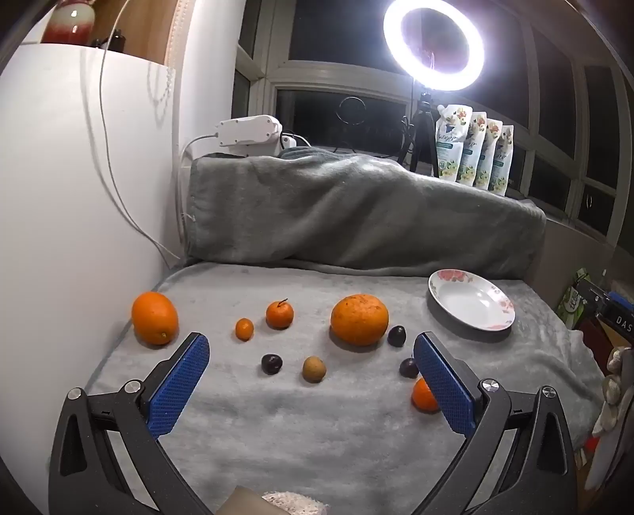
Which way does the small orange at (423,395) slide in the picture if it's pulled away from the oval orange at (155,317), left or right?
a) right
b) left
a)
If this photo were flipped horizontally, left to right, would the small orange at (423,395) be on the left or right side of the brown kiwi-like fruit at (313,368)?
a) right
b) left
b)
